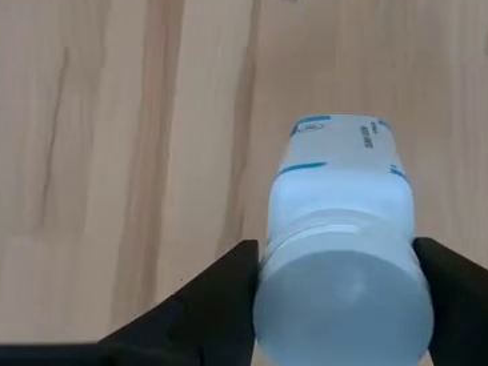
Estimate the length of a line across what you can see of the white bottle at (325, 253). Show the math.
Real size: about 3.1 cm
Endpoints: (266, 253), (414, 253)
Apparent size = 414 - 266 = 148 px
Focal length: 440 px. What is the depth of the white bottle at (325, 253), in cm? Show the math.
Distance from the camera = focal length * real size / apparent size = 440 * 3.1 / 148 = 9.2 cm
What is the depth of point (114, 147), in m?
0.257
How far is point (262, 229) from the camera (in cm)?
24.8
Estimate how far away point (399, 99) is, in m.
0.253
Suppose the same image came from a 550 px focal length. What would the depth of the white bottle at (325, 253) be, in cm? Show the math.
Distance from the camera = focal length * real size / apparent size = 550 * 3.1 / 148 = 11.5 cm
